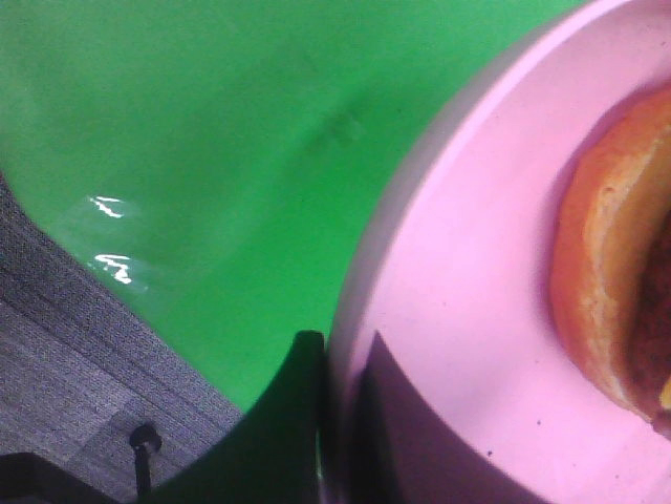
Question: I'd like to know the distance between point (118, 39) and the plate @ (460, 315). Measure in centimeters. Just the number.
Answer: 15.6

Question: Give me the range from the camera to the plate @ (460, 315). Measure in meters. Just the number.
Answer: 0.134

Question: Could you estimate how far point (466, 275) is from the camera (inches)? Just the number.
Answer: 5.2

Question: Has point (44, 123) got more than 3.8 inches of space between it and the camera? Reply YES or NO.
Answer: YES

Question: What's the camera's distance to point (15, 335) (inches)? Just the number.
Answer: 37.0

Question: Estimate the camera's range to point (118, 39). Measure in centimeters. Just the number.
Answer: 19.4

